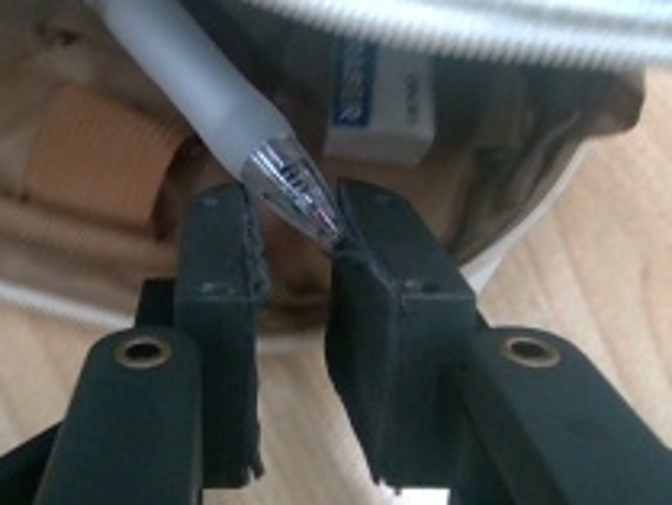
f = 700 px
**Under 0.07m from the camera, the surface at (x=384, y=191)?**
No

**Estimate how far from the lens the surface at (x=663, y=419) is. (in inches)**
Approx. 5.2in

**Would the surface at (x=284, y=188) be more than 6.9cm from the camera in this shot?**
Yes

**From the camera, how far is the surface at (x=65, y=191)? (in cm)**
Approx. 11.8cm

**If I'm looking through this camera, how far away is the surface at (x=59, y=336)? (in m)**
Approx. 0.122m

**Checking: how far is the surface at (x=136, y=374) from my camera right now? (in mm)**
Approx. 61mm

